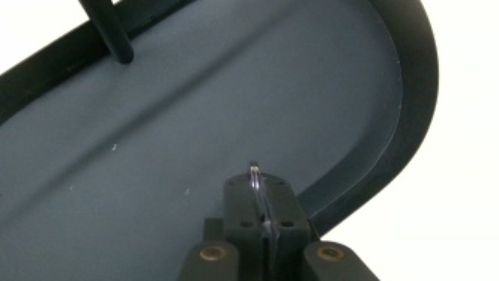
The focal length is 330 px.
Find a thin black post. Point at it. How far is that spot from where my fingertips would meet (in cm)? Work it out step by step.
Where the fingertips would meet: pixel (250, 202), depth ≈ 11.4 cm
Thin black post: pixel (107, 30), depth ≈ 15.5 cm
Ahead = object depth - fingertip depth = 15.5 - 11.4 = 4.1 cm
Right of the fingertips ≈ -6.5 cm
Down from the fingertips ≈ -7.9 cm
Distance = √(ahead² + right² + down²) = √(4.1² + (-6.5)² + (-7.9)²) = 11.0 cm
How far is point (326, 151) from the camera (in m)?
0.201
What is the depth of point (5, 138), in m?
0.178
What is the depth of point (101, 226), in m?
0.184
